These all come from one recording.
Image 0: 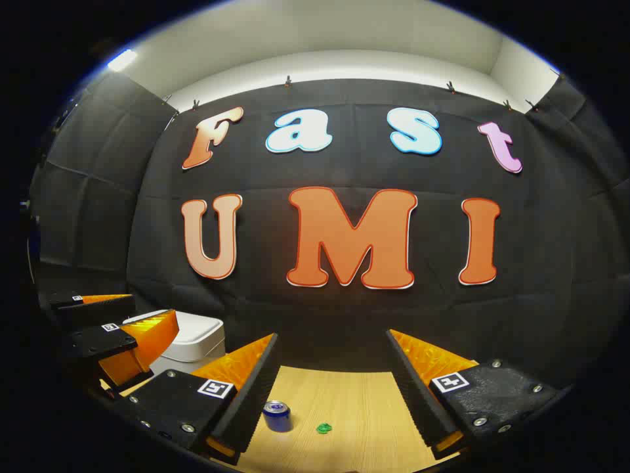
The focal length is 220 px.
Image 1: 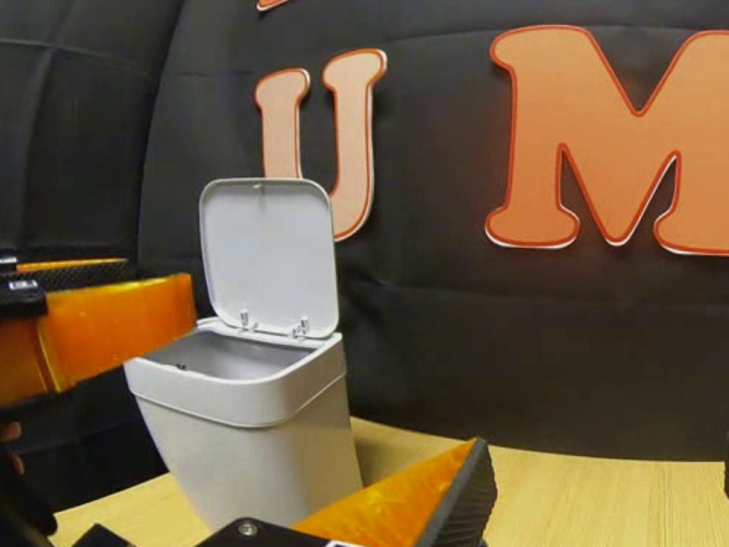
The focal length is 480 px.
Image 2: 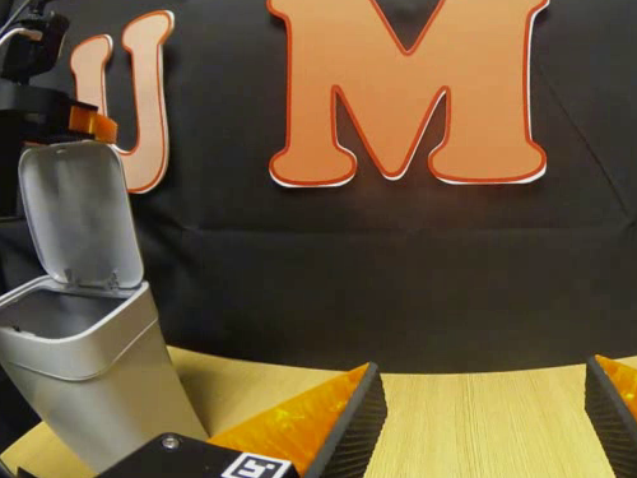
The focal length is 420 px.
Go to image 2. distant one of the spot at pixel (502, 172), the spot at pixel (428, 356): spot at pixel (428, 356)
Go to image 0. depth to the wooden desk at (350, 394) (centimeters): 51.3
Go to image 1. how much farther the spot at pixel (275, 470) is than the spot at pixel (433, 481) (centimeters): 38.4
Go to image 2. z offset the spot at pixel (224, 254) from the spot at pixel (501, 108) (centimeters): 18.5
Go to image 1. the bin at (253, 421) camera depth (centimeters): 49.2
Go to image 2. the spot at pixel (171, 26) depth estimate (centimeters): 57.1
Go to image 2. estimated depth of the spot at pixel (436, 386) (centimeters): 68.5
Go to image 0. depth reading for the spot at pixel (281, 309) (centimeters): 67.5
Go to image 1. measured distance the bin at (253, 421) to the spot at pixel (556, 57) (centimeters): 65.3
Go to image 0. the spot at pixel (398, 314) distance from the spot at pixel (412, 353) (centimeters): 61.3
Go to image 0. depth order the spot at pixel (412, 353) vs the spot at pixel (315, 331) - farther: spot at pixel (315, 331)
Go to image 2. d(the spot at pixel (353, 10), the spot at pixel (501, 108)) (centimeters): 27.6
